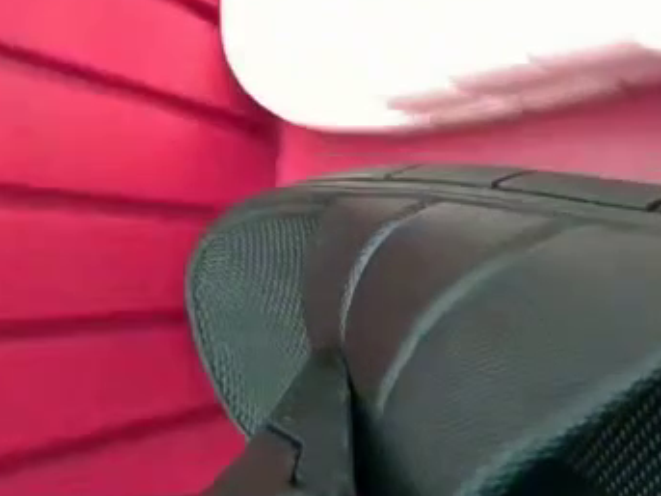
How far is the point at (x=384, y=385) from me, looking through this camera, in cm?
approximately 8.6 centimetres
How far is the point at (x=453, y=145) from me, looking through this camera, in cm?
approximately 18.1 centimetres
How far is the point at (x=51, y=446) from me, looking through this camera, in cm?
approximately 15.3 centimetres
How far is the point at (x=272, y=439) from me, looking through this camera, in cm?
approximately 7.0 centimetres
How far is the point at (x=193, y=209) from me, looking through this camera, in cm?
approximately 18.7 centimetres
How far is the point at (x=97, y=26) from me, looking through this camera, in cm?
approximately 16.1 centimetres
